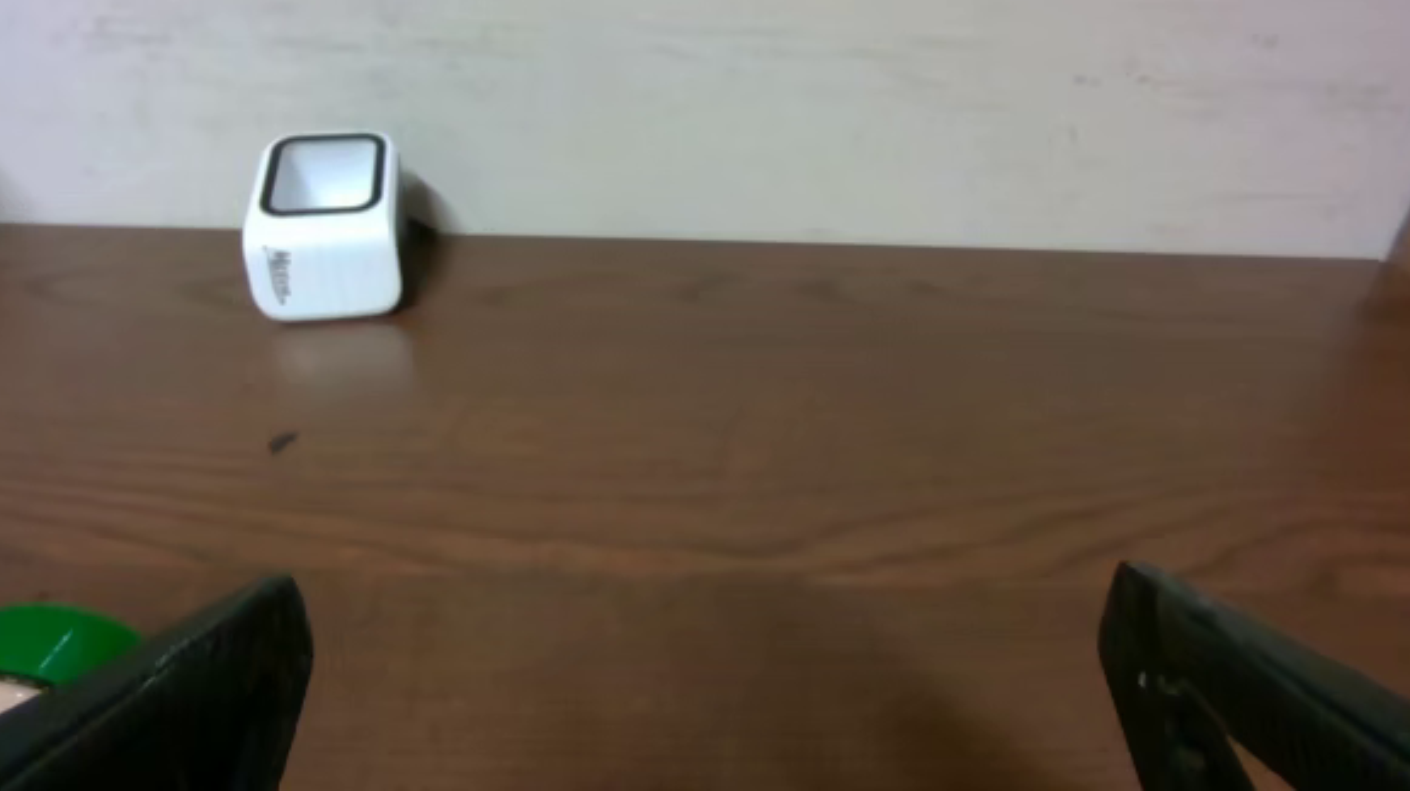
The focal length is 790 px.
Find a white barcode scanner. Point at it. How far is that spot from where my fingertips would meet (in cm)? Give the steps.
Where the fingertips would meet: at (690, 640), depth: about 9.5 cm
White barcode scanner: at (323, 212), depth: about 47.7 cm
Ahead = object depth - fingertip depth = 47.7 - 9.5 = 38.2 cm
Right of the fingertips: about -22.3 cm
Down from the fingertips: about -11.9 cm
Total distance = sqrt(ahead^2 + right^2 + down^2) = sqrt(38.2^2 + (-22.3)^2 + (-11.9)^2) = 45.8 cm
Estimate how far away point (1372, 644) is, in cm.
29.2
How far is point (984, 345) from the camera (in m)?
0.479
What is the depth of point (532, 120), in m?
0.570
